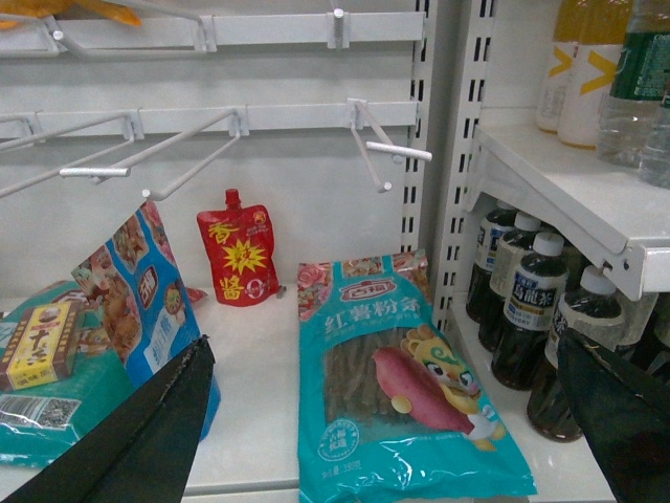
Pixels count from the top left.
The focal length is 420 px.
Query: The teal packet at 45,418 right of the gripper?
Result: No
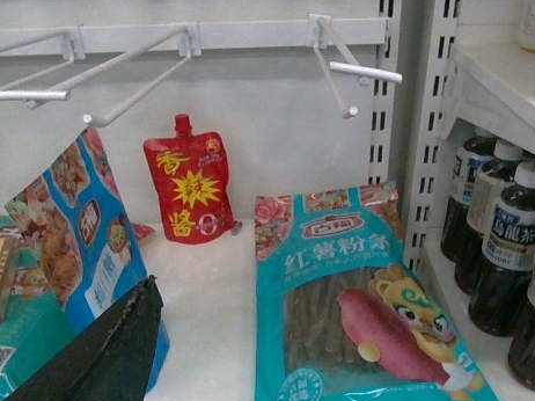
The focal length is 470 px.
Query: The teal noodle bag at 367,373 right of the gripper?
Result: Yes
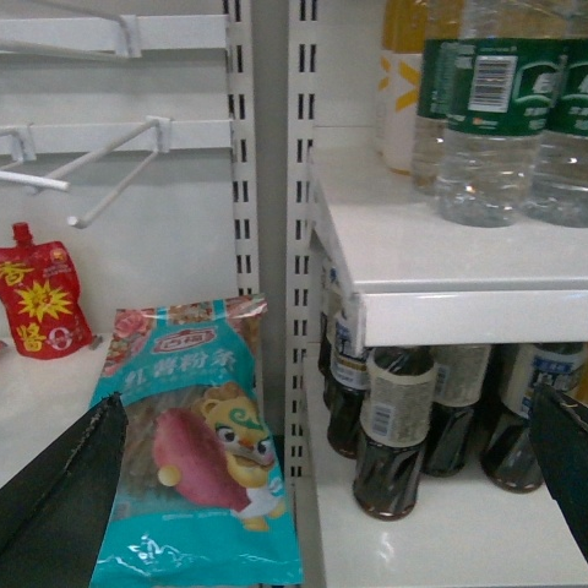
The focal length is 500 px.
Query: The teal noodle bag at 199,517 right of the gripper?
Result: No
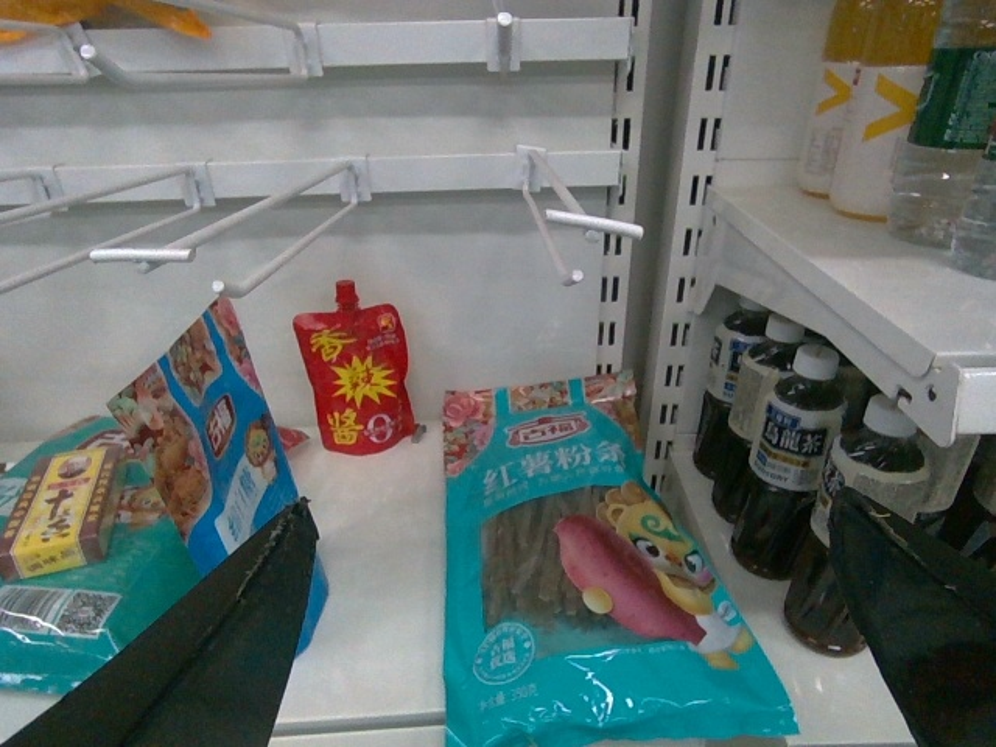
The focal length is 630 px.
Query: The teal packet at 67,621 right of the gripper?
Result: No
